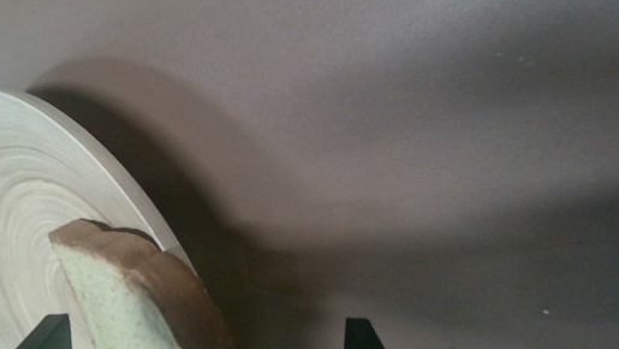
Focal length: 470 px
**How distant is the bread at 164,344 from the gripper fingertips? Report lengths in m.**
about 0.023 m

